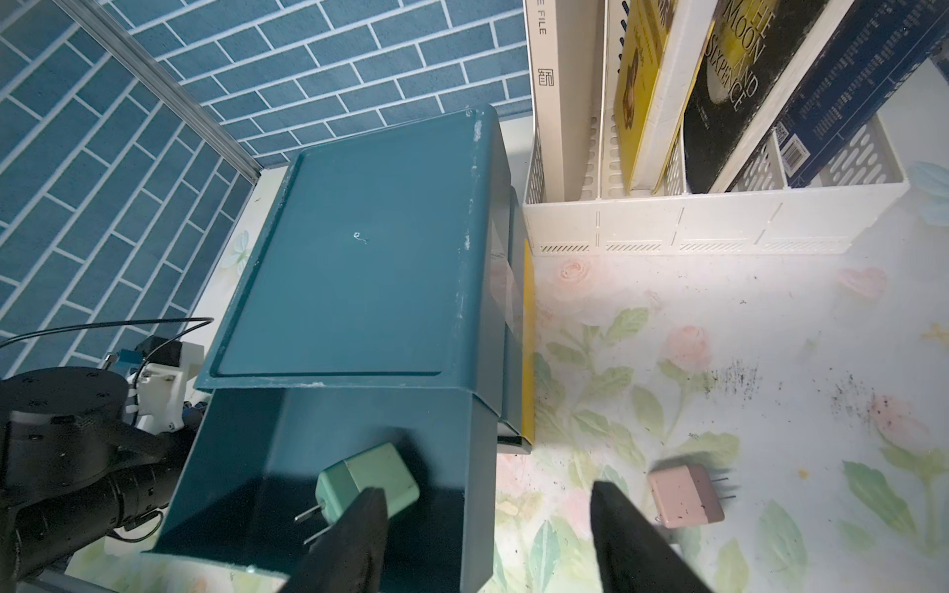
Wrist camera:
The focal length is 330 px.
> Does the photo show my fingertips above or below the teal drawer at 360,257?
below
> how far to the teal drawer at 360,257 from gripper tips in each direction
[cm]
8.0 left, 1.4 up, 15.0 forward
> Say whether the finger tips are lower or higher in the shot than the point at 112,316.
lower
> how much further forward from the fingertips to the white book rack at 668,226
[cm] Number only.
29.9
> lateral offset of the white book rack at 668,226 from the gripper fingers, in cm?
20.5 right
